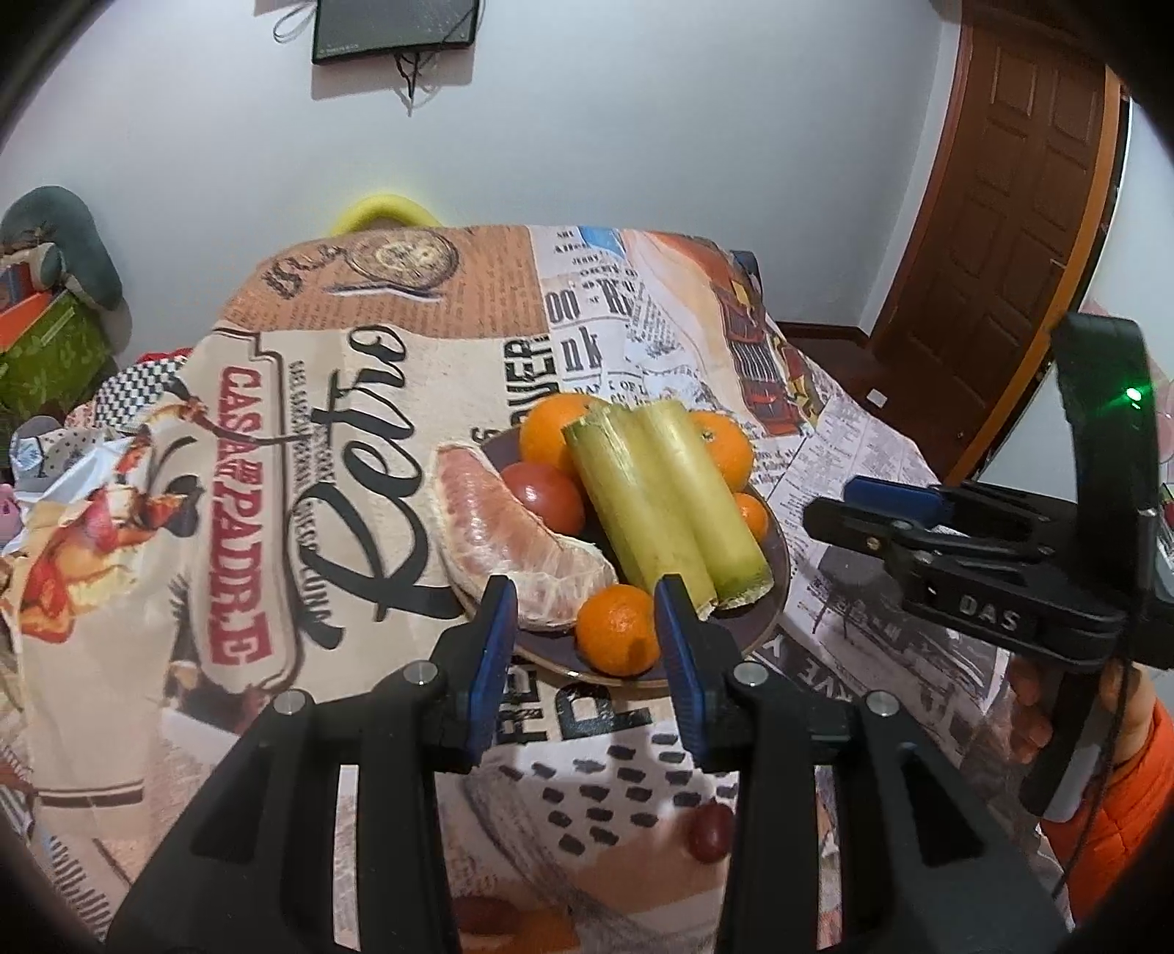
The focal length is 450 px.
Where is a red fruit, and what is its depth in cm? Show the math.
Location: (544, 488)
Endpoints: (516, 463), (583, 525)
Size in pixels = √((583 − 516)² + (525 − 463)²) = 91 px
True size ≈ 4.4 cm
Depth = focal length × true size ÷ size in pixels = 450 × 4.4 ÷ 91 = 21.8 cm
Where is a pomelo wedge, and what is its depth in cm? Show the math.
Location: (486, 534)
Endpoints: (462, 590), (529, 511)
Size in pixels = √((529 − 462)² + (590 − 511)²) = 104 px
True size ≈ 4.5 cm
Depth = focal length × true size ÷ size in pixels = 450 × 4.5 ÷ 104 = 19.5 cm
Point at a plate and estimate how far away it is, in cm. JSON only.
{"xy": [752, 624], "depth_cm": 20.1}
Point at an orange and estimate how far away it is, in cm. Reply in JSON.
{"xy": [613, 627], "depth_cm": 16.3}
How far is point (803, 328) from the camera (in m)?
1.804
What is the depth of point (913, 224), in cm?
139.5
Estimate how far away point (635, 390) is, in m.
0.357
